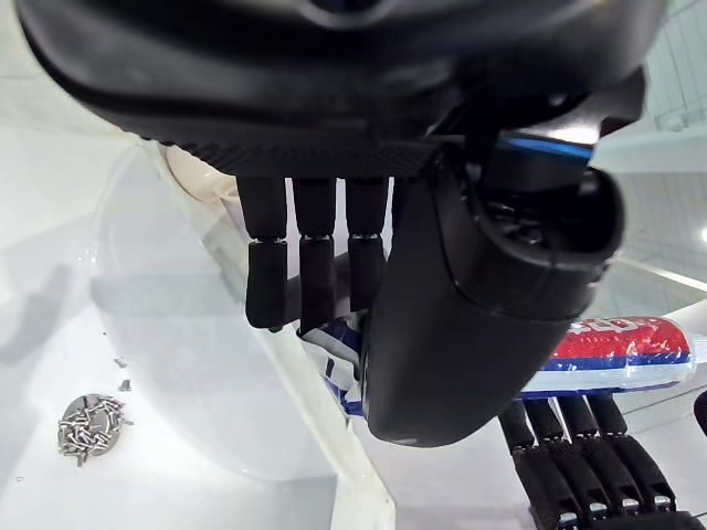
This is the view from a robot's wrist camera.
[request] How far back from the lens is the spot at pixel 101,150, in m? Number only.
[reply] 0.347
[request] Which one is more in the foreground, the spot at pixel 117,420 or the spot at pixel 25,108?
[reply] spot at pixel 25,108
[request] Let me know the depth of the spot at pixel 257,433. [m] Number only.
[reply] 0.423
